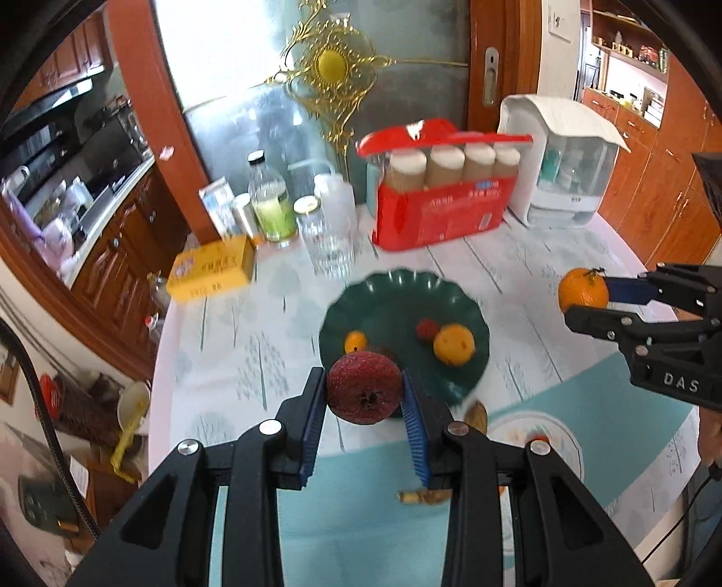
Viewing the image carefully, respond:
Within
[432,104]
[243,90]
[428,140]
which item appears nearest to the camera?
[428,140]

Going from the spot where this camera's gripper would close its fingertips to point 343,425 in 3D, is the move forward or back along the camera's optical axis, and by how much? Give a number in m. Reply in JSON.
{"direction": "forward", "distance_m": 0.209}

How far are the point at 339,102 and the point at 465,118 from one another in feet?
0.980

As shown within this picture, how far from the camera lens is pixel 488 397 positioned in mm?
338

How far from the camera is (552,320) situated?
392mm

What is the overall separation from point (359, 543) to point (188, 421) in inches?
12.10

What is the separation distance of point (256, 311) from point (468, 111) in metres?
0.623

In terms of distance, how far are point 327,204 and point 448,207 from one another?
0.715 feet

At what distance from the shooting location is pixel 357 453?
315 mm

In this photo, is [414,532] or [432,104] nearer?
[414,532]

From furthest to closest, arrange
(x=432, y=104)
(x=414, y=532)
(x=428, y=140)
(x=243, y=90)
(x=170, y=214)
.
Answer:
1. (x=170, y=214)
2. (x=432, y=104)
3. (x=243, y=90)
4. (x=428, y=140)
5. (x=414, y=532)

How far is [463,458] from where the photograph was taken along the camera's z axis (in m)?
0.063

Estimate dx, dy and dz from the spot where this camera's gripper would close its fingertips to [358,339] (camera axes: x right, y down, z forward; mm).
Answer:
(-2, 11, 248)

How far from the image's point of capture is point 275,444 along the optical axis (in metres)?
0.071

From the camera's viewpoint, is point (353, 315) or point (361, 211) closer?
point (353, 315)

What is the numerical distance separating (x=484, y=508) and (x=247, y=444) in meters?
0.064

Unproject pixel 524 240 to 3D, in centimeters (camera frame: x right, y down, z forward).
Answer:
(35.2, -14.0, 50.7)

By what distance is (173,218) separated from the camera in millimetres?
1595

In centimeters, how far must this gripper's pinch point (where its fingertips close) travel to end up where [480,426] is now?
24.4

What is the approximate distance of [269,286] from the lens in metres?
0.492

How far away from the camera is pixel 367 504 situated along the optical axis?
0.900ft

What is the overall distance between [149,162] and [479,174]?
6.582 ft

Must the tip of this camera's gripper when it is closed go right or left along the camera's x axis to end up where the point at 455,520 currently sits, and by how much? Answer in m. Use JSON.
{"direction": "right", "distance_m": 0.022}

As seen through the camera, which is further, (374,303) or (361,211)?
(361,211)

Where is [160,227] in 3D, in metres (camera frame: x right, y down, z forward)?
(-1.310, -0.518, 1.435)

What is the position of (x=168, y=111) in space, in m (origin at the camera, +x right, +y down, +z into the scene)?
(-0.364, -0.371, 0.336)

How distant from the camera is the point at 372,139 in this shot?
1.120 feet
